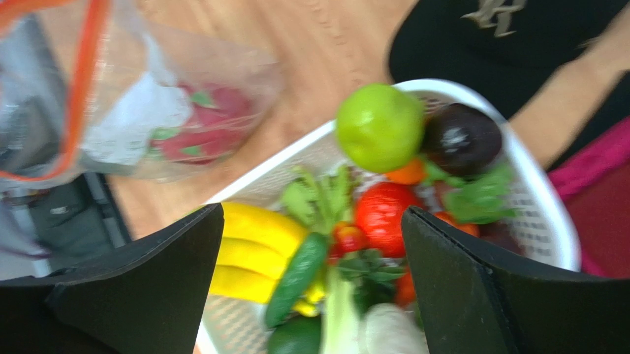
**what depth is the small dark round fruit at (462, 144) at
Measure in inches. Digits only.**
9.5

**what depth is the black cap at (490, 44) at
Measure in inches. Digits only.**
12.2

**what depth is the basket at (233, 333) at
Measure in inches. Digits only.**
13.6

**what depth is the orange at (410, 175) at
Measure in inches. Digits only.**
12.2

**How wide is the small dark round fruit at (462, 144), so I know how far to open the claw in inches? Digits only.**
2.3

